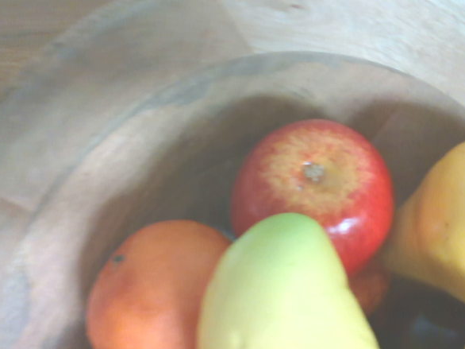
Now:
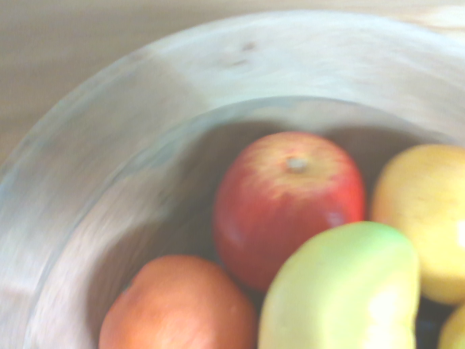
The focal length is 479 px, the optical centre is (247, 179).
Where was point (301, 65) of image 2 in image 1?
[359, 22]
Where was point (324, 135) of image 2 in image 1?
[364, 105]
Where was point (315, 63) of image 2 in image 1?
[374, 22]
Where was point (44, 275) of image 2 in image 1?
[46, 195]
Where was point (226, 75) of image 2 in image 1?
[277, 18]
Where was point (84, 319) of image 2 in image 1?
[80, 250]
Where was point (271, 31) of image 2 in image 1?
out of view
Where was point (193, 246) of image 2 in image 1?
[204, 199]
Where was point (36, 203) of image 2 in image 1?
[53, 116]
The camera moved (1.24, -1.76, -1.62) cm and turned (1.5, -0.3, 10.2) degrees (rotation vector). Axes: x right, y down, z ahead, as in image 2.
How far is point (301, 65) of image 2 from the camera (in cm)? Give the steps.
Match in image 1: (359, 22)
Lens distortion: small
With the camera's turn undone = (359, 22) rotated by (-1.5, 0.3, -10.2) degrees = (332, 18)
Parallax in y = 18 - 65 = -47 px
Pixels from centre = 18 - 179 = -161 px
Depth = (focal length * move down - pixels from centre * move ahead) / parallax = (479 * (-1.76) - (-161) * (-1.62)) / (-47) = (-843.04 - 260.82) / (-47) = -1103.86 / (-47) = 23.5 cm
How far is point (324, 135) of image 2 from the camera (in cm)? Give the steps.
Match in image 1: (364, 105)
Lens distortion: small
With the camera's turn undone = (364, 105) rotated by (-1.5, 0.3, -10.2) degrees = (352, 98)
Parallax in y = 98 - 135 = -37 px
Pixels from centre = 98 - 179 = -81 px
Depth = (focal length * move down - pixels from centre * move ahead) / parallax = (479 * (-1.76) - (-81) * (-1.62)) / (-37) = (-843.04 - 131.22) / (-37) = -974.26 / (-37) = 26.3 cm
